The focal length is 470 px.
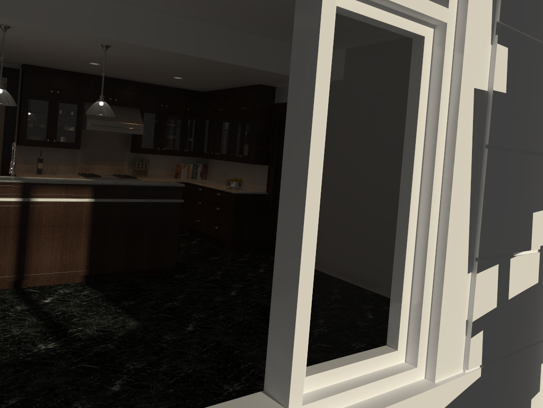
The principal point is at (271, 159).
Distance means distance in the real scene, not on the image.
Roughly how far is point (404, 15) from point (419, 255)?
106cm

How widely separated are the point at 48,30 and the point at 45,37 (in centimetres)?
43

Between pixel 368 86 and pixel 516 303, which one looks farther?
pixel 368 86

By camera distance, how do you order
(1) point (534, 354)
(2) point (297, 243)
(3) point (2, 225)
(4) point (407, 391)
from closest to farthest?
1. (2) point (297, 243)
2. (4) point (407, 391)
3. (1) point (534, 354)
4. (3) point (2, 225)

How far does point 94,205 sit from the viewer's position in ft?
16.3

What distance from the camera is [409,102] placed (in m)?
2.13

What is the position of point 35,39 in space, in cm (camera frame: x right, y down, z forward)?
(-262, -134, 520)

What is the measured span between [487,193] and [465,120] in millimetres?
384

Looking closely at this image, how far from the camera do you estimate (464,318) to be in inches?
87.1

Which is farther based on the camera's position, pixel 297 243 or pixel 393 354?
pixel 393 354

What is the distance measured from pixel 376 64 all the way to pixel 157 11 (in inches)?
104

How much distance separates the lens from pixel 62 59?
6.43m

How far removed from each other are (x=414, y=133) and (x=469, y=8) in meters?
0.60

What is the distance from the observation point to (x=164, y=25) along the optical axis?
17.1ft

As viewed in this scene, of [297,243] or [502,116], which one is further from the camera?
[502,116]

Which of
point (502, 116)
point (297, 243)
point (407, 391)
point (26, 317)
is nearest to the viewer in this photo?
point (297, 243)

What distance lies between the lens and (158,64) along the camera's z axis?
622 cm

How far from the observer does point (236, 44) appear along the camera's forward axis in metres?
5.75

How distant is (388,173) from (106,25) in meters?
3.51

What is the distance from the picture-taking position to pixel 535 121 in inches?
97.6

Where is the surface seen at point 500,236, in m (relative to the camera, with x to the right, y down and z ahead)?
(1.14, 0.38, 2.33)

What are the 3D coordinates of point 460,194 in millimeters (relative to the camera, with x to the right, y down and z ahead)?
(859, 159, 2129)

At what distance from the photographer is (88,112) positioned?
5.11m
